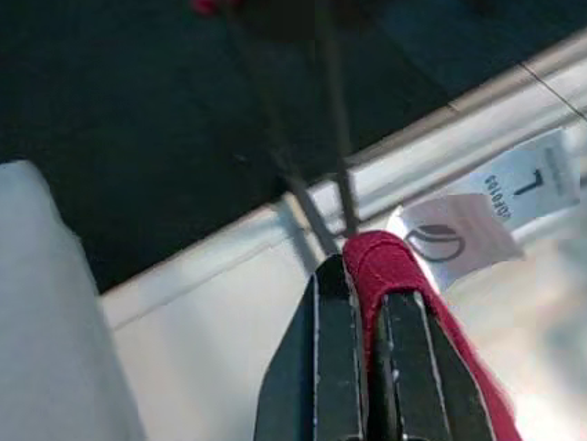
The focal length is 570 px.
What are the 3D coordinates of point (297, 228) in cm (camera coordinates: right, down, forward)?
(0.9, 1.4, 105.1)

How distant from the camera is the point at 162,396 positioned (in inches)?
36.46

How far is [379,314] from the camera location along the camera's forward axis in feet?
0.27

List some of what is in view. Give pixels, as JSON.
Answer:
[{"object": "white size tag", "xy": [485, 212]}]

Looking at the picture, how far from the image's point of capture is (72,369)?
2.079 feet

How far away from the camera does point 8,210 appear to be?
0.81 m

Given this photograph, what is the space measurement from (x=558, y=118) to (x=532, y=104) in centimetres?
5.8

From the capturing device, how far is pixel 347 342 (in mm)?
79

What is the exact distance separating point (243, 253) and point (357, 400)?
3.212 feet

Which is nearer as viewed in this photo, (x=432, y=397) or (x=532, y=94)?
(x=432, y=397)

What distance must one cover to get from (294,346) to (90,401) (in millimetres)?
599

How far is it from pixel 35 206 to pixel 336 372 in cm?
82.1

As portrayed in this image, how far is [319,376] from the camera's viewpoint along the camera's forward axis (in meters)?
0.07

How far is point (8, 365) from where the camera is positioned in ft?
2.12

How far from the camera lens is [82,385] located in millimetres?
624

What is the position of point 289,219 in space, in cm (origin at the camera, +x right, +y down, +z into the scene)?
(-0.6, -0.4, 106.9)

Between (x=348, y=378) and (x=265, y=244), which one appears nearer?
(x=348, y=378)

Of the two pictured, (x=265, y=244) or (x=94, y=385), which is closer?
(x=94, y=385)
